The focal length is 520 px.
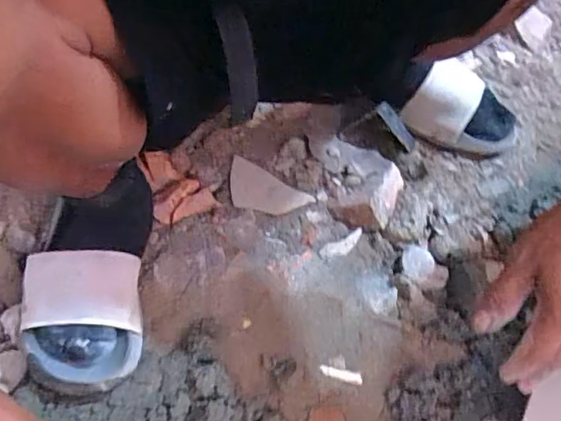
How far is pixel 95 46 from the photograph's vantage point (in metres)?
0.285

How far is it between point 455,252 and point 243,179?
264 mm

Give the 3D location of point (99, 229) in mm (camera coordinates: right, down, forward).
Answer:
(-175, 19, 505)

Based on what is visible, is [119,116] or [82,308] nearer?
[119,116]

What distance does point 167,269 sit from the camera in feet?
1.878

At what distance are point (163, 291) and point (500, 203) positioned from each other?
15.88 inches

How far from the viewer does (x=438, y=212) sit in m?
0.620

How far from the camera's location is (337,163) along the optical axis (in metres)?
0.654

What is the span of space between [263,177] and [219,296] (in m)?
0.173

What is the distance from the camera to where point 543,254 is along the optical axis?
322mm

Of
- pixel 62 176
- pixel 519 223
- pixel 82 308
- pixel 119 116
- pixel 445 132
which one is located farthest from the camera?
pixel 445 132

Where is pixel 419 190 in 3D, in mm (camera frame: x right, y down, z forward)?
(170, -23, 647)

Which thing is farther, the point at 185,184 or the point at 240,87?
the point at 185,184

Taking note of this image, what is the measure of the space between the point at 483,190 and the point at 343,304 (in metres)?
0.239

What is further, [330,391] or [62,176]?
[330,391]

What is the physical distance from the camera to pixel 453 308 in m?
0.541

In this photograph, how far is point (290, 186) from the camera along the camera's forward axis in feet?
2.106

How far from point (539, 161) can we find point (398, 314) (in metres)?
0.286

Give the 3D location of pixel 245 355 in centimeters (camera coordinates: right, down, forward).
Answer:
(-3.5, 14.5, 51.0)

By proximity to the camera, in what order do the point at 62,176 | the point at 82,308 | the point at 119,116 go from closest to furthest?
the point at 119,116 < the point at 62,176 < the point at 82,308

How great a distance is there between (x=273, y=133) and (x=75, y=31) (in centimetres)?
43.9

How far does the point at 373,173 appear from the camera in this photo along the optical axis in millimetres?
639

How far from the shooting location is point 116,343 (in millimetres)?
484
